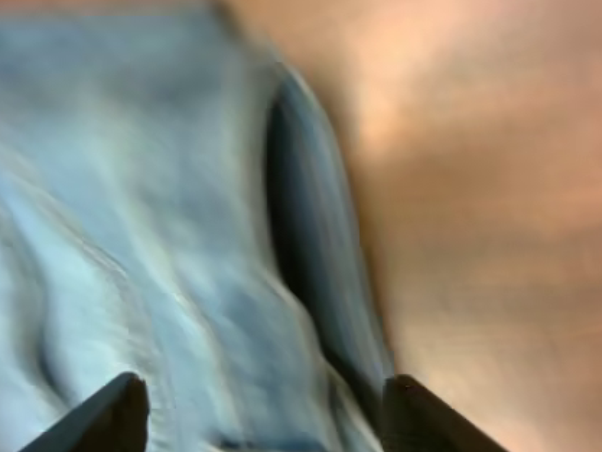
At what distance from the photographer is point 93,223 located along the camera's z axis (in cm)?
22.1

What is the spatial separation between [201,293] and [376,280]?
78 mm

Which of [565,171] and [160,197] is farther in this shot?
[160,197]

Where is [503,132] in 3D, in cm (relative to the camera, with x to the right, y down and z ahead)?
(7.8, -3.7, 18.9)

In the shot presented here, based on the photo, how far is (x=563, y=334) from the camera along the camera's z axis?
0.197m

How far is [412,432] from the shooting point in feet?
0.258

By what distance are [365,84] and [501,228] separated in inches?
3.18

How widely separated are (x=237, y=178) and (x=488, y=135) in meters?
0.102

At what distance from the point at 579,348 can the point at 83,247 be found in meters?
0.226

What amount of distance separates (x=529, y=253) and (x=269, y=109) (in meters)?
0.120

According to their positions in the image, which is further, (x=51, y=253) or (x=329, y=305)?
(x=51, y=253)

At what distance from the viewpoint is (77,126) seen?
0.215m

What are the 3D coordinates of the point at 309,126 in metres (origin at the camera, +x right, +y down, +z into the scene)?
(0.003, -0.042, 0.197)

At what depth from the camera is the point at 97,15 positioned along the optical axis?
0.219 meters

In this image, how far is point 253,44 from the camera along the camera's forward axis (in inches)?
8.11

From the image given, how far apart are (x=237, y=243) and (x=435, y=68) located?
0.107m

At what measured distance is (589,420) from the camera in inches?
7.90

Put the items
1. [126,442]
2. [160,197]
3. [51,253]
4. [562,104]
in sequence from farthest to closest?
1. [51,253]
2. [160,197]
3. [562,104]
4. [126,442]

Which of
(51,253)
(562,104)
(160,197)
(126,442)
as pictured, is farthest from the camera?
(51,253)

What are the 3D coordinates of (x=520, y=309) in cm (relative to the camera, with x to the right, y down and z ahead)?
(9.0, 3.4, 19.9)

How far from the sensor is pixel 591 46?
17.7cm

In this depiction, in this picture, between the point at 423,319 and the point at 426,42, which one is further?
the point at 423,319

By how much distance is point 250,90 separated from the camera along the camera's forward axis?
19.3cm
